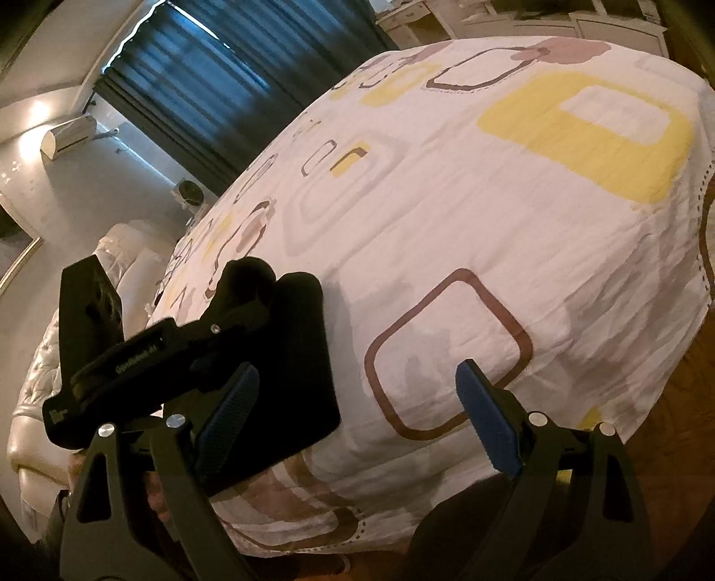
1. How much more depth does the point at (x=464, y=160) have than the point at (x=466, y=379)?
15.7 centimetres
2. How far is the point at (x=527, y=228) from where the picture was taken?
17.6 centimetres
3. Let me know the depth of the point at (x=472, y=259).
19.8 centimetres
